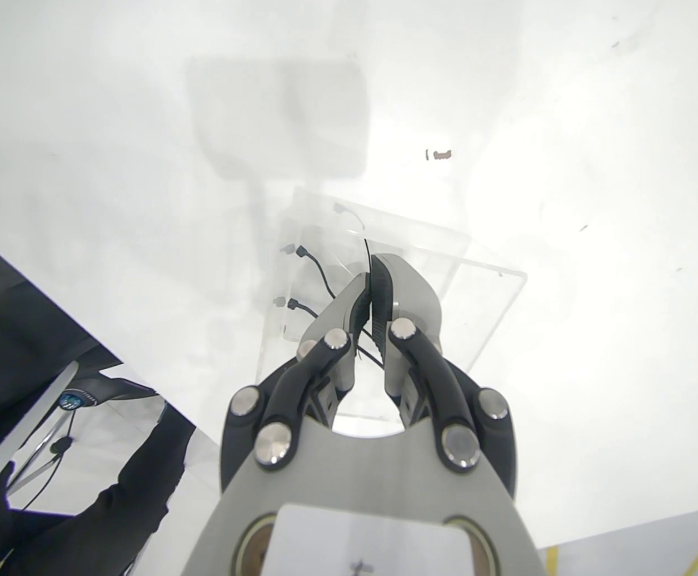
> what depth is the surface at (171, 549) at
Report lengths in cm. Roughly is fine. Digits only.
187
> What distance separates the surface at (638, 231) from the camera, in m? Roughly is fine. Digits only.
0.12
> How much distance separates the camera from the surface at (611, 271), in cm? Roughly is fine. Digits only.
13
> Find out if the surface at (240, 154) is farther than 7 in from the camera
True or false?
False
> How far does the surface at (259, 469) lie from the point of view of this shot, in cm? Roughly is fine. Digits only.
6
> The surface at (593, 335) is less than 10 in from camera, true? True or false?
True
